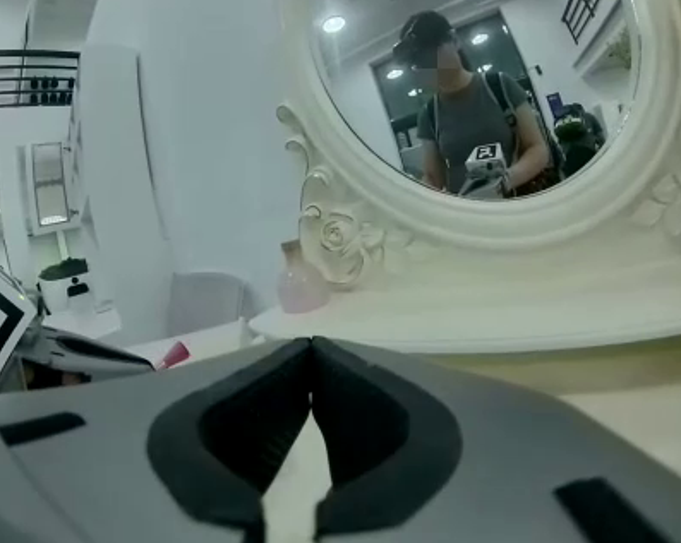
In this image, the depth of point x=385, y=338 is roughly 266 millimeters.
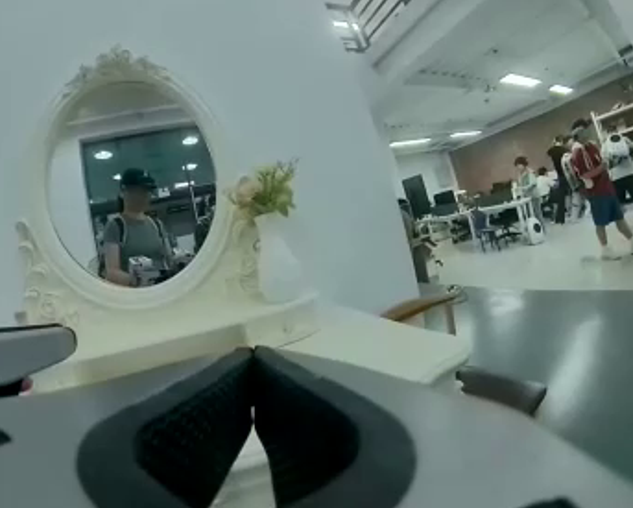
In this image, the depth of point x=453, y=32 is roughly 2122 millimeters.
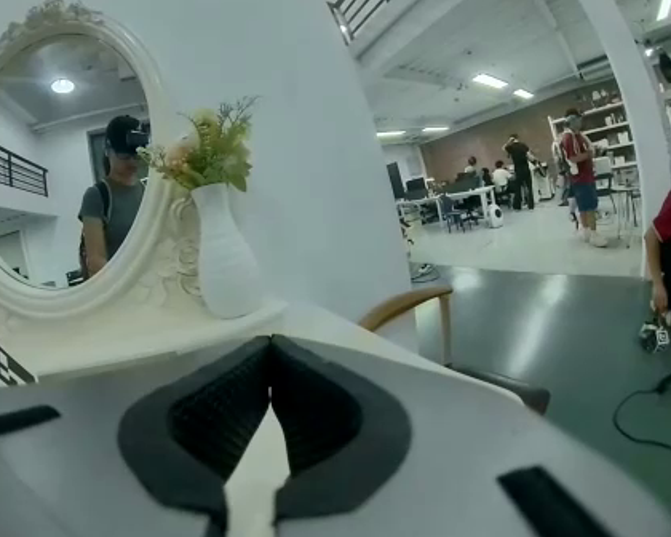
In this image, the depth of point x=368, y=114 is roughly 623 millimeters.
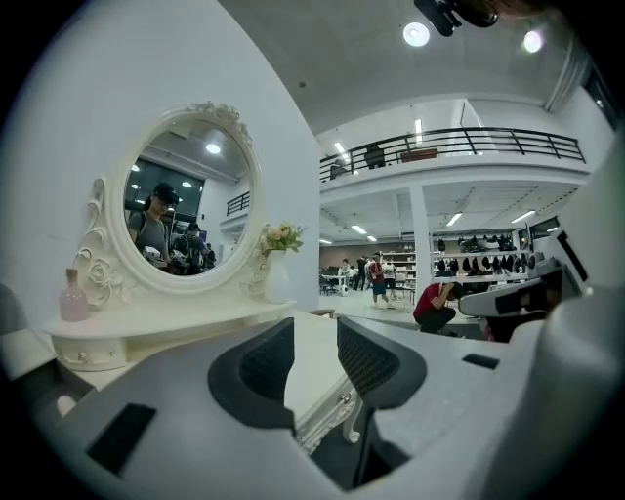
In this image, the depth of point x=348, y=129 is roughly 3322 millimeters.
